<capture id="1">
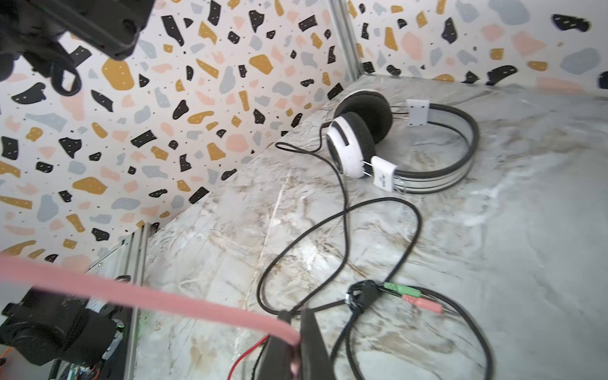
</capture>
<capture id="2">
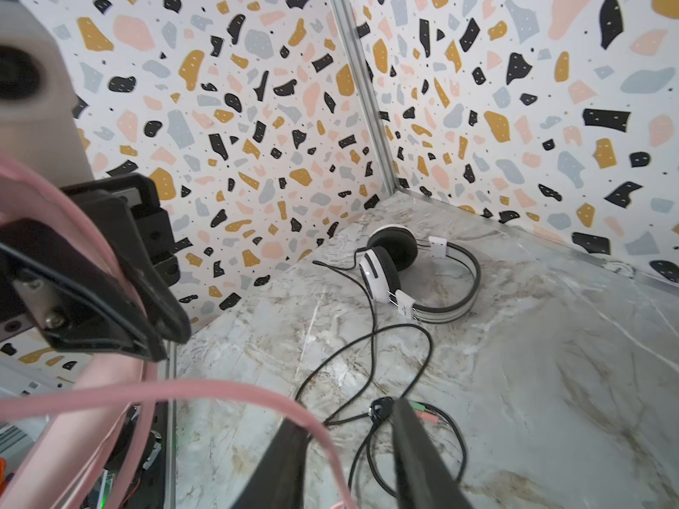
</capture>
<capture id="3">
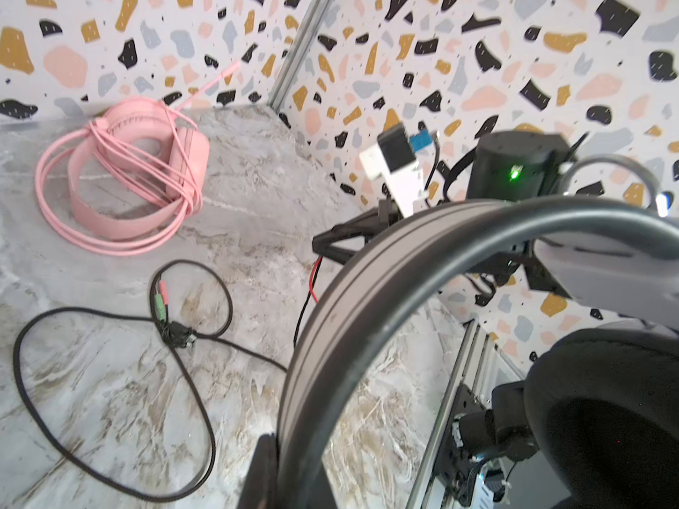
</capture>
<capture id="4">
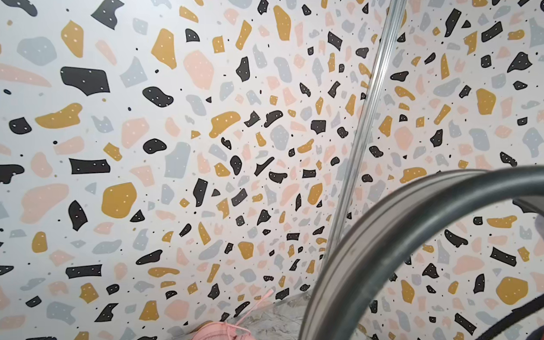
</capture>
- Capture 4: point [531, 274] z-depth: 54.9 centimeters
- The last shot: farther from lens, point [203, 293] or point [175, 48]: Point [203, 293]
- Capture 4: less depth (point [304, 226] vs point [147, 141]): Point [147, 141]
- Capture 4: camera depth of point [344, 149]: 88.1 centimeters
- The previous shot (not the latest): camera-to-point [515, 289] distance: 77.2 centimeters
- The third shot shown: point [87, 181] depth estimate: 39.7 centimeters
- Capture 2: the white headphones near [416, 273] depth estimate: 57.2 centimeters
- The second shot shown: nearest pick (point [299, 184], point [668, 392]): Point [668, 392]
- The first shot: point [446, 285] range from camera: 25.6 centimeters
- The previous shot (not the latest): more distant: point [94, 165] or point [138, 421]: Point [94, 165]
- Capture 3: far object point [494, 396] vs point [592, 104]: Point [592, 104]
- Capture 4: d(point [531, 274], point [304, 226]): 57.1 centimeters
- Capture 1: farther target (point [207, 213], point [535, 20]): Point [207, 213]
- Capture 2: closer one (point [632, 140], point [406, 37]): Point [632, 140]
